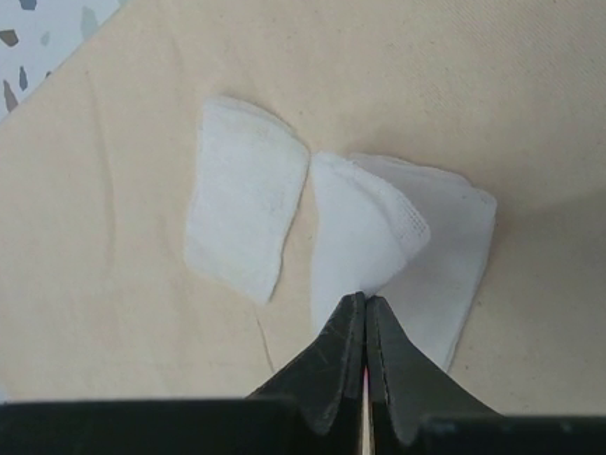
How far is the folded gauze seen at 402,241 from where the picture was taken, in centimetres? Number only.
16.3
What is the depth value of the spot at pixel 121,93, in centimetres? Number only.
24.2
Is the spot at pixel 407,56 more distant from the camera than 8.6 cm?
yes
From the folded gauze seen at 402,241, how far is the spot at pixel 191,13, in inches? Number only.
4.6
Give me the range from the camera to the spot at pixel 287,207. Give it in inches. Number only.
8.0
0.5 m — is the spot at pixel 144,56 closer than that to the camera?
yes
